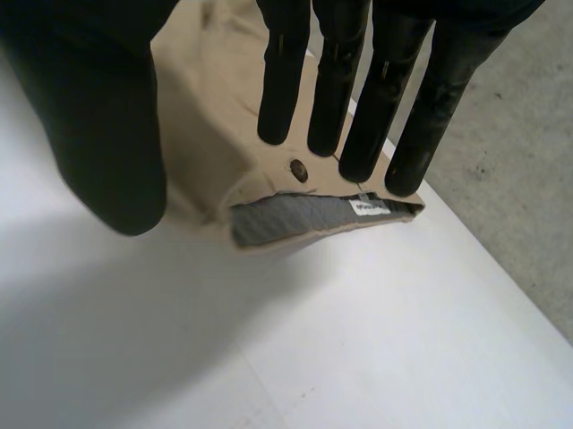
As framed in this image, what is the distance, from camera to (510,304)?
0.52 metres

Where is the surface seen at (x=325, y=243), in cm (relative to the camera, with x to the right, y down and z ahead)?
(4.9, 3.7, 41.1)

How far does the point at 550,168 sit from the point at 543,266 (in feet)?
0.50

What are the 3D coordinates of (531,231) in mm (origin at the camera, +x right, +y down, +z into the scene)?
(385, 30, 543)

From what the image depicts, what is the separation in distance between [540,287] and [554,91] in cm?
29.5

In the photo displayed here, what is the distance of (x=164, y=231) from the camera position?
0.32m

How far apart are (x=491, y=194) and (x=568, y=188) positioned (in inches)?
3.85

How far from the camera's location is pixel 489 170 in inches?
22.17

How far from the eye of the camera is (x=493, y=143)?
554mm

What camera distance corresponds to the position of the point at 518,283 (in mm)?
561

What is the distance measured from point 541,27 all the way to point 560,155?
0.609 feet

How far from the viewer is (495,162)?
1.827 feet

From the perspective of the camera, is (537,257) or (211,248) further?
(537,257)

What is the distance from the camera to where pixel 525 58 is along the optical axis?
1.695 ft

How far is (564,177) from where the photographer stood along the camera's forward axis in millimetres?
511

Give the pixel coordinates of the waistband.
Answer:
[295,219]

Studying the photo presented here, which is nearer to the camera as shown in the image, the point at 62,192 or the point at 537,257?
the point at 62,192
